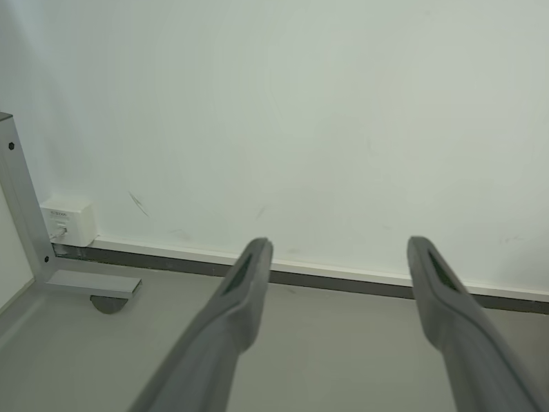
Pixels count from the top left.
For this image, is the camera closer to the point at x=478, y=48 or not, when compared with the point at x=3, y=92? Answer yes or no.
Yes
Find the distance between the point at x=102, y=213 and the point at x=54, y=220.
They're about 0.088 meters apart.
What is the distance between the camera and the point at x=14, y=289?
0.648 meters or so.
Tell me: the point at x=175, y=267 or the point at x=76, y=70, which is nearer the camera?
The nearer one is the point at x=76, y=70.
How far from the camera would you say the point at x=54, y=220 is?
0.772 meters from the camera.
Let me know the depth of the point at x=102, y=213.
It's 0.807 meters away.
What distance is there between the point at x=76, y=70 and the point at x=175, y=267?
Straight line: 0.442 meters.
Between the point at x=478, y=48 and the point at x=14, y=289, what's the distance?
Close to 0.911 meters.
